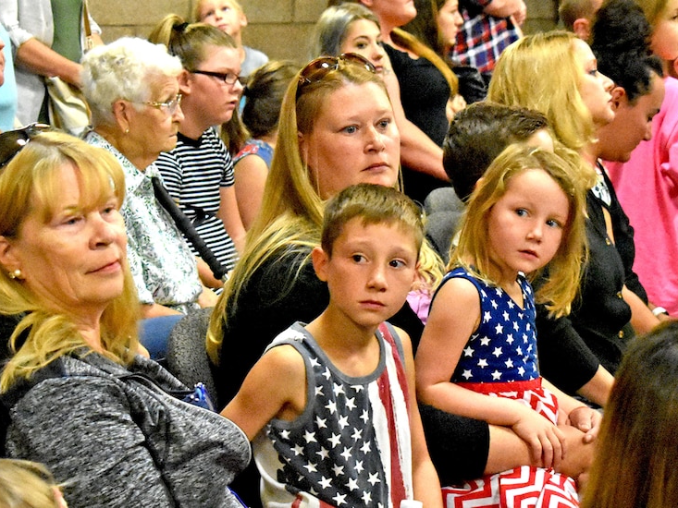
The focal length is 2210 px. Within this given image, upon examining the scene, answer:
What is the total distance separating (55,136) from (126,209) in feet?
8.58

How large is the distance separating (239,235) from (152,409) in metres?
4.86

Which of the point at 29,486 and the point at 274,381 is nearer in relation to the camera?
the point at 29,486

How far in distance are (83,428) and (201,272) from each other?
4198mm

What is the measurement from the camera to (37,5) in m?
8.65

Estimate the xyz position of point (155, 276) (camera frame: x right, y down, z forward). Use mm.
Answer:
(-545, 67, 6574)

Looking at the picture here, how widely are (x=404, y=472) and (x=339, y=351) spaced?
11.6 inches

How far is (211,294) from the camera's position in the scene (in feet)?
23.7

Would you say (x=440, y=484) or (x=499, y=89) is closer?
(x=440, y=484)

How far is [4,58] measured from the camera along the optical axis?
23.0ft

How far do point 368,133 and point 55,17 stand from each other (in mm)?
4153

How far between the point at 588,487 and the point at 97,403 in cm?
87

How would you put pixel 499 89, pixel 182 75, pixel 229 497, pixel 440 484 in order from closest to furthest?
pixel 229 497
pixel 440 484
pixel 499 89
pixel 182 75

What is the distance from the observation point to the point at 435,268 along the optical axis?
5.23 m

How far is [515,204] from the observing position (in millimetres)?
4935

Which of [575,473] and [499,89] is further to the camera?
[499,89]

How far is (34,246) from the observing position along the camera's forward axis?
3777mm

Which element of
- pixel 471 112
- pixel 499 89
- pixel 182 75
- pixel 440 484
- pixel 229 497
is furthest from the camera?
pixel 182 75

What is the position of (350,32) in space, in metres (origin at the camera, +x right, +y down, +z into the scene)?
(0.04, -0.86, 8.52)

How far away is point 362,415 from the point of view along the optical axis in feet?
13.7

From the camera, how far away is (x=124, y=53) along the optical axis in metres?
6.94

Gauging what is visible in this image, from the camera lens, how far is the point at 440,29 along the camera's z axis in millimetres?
9591

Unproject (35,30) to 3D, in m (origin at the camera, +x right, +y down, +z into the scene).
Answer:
(-1.19, -0.88, 8.66)
